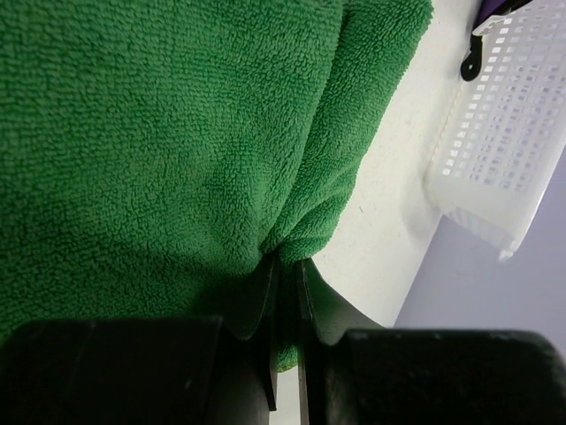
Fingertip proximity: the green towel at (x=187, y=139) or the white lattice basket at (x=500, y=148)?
green towel

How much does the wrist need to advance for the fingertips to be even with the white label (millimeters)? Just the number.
249

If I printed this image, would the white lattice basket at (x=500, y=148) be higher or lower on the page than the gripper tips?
higher

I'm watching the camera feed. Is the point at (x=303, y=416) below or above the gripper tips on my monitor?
below

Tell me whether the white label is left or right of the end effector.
right

